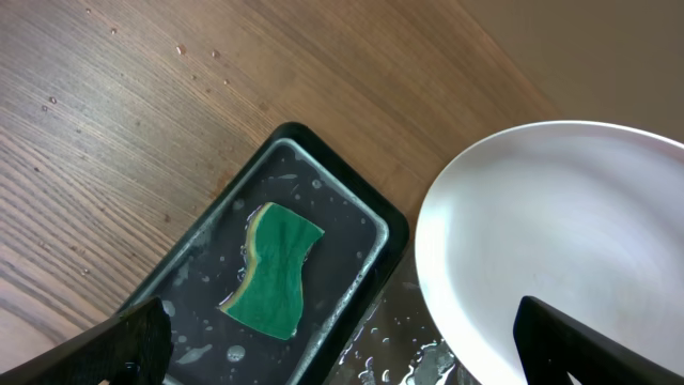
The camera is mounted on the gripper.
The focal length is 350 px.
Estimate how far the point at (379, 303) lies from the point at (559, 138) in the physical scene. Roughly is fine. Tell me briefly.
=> About 285 mm, straight-line.
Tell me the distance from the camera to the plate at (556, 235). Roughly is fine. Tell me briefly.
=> Depth: 199 mm.
